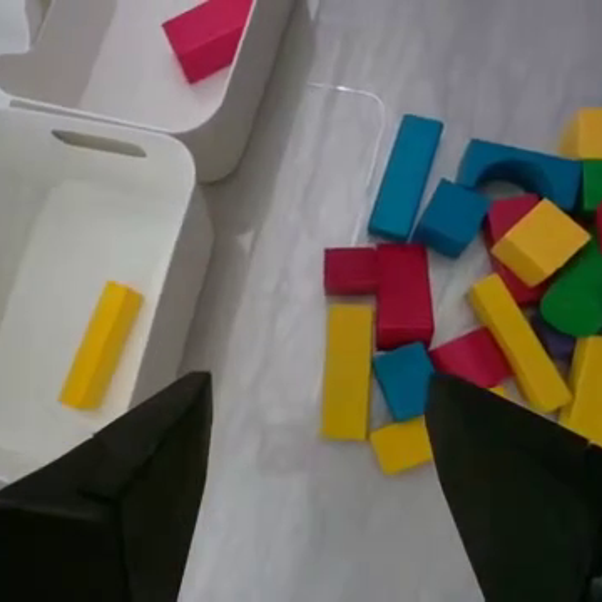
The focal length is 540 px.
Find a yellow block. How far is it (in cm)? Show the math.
Pixel: (117, 308)
Edges: (77, 407), (126, 286)
Size in pixels = sqrt((126 - 77)**2 + (407 - 286)**2) = 131 px
True size ~ 7.5 cm
Distance from the camera = focal length * true size / size in pixels = 540 * 7.5 / 131 = 30.9 cm
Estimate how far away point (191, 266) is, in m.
0.299
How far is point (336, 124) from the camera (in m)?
0.351
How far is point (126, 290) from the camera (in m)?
0.318
